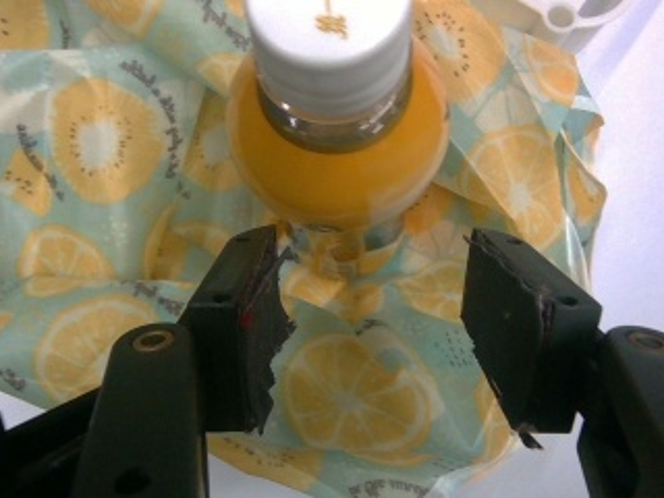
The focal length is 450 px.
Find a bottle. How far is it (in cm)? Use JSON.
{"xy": [337, 115], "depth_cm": 8.8}
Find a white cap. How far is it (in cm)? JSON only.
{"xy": [330, 44], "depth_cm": 7.4}
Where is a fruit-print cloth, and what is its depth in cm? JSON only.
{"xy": [79, 202], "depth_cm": 18.4}
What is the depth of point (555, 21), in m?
0.22
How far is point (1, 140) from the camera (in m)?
0.17
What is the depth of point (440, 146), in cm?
11.4
